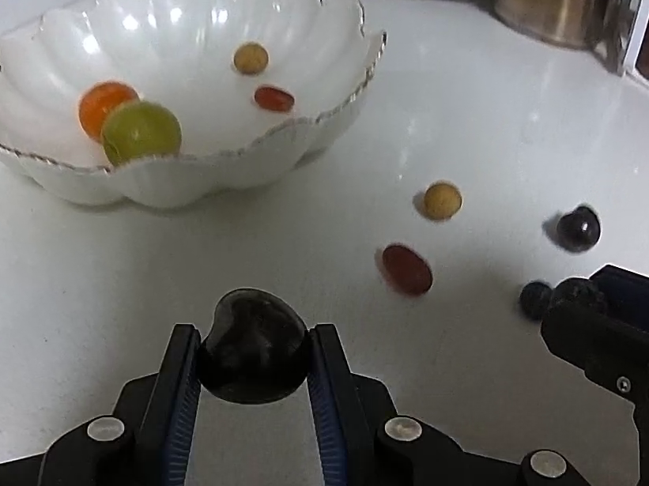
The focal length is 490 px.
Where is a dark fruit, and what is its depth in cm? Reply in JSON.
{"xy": [256, 360], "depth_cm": 10.8}
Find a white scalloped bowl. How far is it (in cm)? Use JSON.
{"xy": [168, 43], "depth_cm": 41.2}
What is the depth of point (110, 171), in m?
0.23
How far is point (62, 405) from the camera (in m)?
0.20
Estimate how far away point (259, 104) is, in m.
0.35
